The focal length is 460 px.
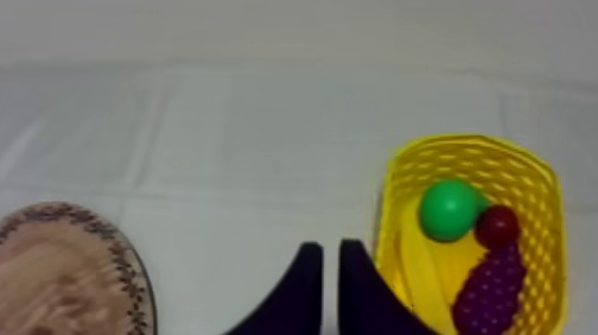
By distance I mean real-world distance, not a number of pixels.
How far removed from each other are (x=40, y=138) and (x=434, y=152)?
0.512m

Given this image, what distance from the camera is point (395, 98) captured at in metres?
0.571

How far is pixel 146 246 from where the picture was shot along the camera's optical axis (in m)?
0.492

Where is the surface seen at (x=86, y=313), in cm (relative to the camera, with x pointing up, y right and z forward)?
(-16.0, -23.7, 45.3)

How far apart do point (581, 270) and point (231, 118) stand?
0.458 meters

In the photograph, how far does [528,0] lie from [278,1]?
309 mm

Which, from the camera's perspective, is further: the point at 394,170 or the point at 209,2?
the point at 209,2

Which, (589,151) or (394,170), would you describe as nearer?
(394,170)

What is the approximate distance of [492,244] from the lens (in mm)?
439

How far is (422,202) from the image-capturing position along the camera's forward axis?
45.0cm

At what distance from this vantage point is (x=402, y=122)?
552 mm

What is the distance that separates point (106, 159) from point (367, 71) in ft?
1.171

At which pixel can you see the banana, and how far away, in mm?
(426,276), 439 mm

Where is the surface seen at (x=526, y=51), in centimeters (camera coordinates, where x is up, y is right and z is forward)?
(15.4, 30.0, 54.8)

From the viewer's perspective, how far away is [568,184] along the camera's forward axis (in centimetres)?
49.8

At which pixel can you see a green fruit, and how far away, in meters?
(450, 209), 0.435 meters

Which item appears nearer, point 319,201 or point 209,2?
point 319,201

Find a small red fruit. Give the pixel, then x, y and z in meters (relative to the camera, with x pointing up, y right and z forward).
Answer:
(497, 227), at (-0.062, 0.199, 0.434)

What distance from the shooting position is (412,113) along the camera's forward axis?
22.00 inches

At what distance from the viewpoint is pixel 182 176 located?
0.532 m
